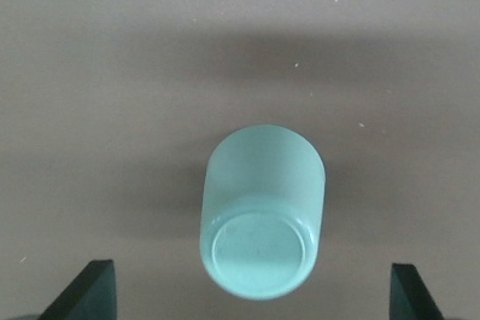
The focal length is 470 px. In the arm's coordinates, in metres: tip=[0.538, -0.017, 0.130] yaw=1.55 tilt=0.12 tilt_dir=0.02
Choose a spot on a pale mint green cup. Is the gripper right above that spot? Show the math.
Pale mint green cup: at (265, 175)
Spot straight below the gripper: (263, 209)
Gap right in the image ≈ 0.000 m
Gap up in the image ≈ 0.006 m
Image right, in the arm's axes = (cos(yaw), sin(yaw)) = (cos(1.55), sin(1.55)) = (0.021, 1.000)
Image up, in the arm's axes = (-sin(yaw), cos(yaw)) = (-1.000, 0.021)
Move = gap right × image right + gap up × image up = 0.000 × (0.021, 1.000) + 0.006 × (-1.000, 0.021) = (-0.006, 0.000) m
New position = tip + move = (0.538, -0.017) + (-0.006, 0.000) = (0.532, -0.017) m
Distance to move = √((-0.006)² + 0.000²) = 0.006 m
Lined up (within 0.02 m)? 0.006 < 0.02, so yes
